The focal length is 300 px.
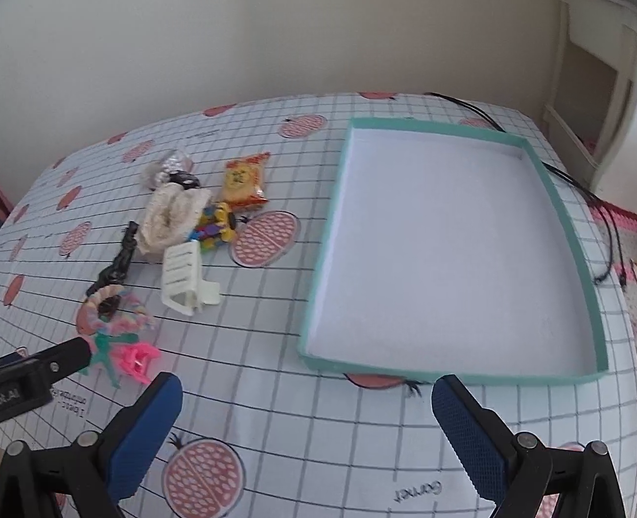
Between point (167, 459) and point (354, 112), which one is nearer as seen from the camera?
point (167, 459)

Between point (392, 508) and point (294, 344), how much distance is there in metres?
0.135

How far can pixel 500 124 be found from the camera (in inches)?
14.61

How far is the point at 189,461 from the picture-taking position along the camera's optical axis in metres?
0.162

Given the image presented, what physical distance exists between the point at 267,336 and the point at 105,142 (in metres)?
0.698

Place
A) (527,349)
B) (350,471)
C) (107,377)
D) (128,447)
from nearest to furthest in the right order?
(128,447)
(350,471)
(527,349)
(107,377)

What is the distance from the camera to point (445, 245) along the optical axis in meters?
0.243

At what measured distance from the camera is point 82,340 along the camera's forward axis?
0.134 meters

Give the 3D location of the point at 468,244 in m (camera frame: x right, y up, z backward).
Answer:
(0.131, 0.015, -0.241)

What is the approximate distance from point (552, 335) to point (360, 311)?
0.161 m

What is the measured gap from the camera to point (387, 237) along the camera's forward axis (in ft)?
0.841

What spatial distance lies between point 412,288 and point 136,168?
0.467 m

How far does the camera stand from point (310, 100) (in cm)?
46.1

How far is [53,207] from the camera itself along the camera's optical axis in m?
0.439

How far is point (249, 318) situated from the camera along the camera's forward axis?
0.751ft

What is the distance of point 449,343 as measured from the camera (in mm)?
193

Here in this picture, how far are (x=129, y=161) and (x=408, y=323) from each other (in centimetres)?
52.8

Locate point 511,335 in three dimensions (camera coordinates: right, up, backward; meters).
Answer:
(0.146, -0.053, -0.188)

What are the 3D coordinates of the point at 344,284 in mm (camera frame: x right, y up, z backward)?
(21, -20, -234)

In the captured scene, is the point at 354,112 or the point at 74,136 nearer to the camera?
the point at 354,112

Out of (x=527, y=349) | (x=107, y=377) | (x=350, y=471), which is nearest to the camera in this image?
(x=350, y=471)

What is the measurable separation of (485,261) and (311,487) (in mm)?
218

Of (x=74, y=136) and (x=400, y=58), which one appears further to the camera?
(x=74, y=136)
